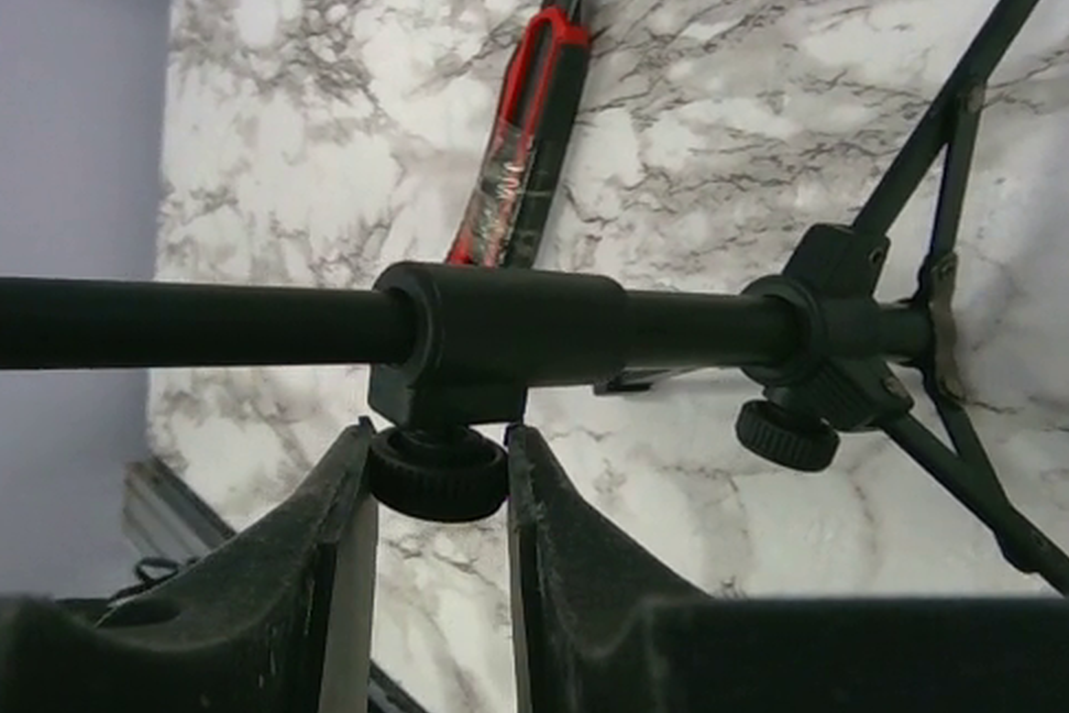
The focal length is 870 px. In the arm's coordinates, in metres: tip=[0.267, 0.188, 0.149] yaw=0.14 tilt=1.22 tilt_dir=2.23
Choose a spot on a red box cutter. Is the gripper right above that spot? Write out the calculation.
Red box cutter: pixel (504, 221)
Where the gripper would land: (739, 430)
Gap right in the picture ≈ -0.133 m
Gap up in the picture ≈ 0.076 m
Picture right, in the arm's axes = (cos(yaw), sin(yaw)) = (cos(0.14), sin(0.14)) = (0.990, 0.140)
Picture up, in the arm's axes = (-sin(yaw), cos(yaw)) = (-0.140, 0.990)
Move = gap right * picture right + gap up * picture up = -0.133 * (0.990, 0.140) + 0.076 * (-0.140, 0.990) = (-0.142, 0.057) m
New position = tip + move = (0.267, 0.188) + (-0.142, 0.057) = (0.125, 0.245) m
Length of the move = sqrt((-0.142)^2 + 0.057^2) = 0.153 m
Lined up (within 0.02 m)? 0.153 >= 0.02, so no
